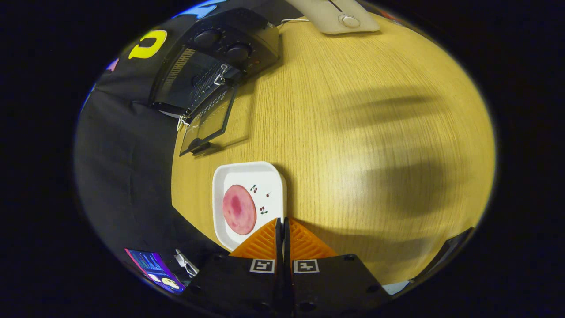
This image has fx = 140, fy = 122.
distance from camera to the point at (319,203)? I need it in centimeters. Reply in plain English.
Close to 13.9 centimetres.

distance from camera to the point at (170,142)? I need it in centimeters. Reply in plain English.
Close to 75.1 centimetres.

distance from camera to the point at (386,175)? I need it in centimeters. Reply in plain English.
Close to 10.6 centimetres.

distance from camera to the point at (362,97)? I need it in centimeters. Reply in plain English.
Close to 12.4 centimetres.

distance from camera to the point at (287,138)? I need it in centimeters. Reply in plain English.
Close to 17.5 centimetres.

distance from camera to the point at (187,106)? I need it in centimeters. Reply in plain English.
Close to 31.5 centimetres.

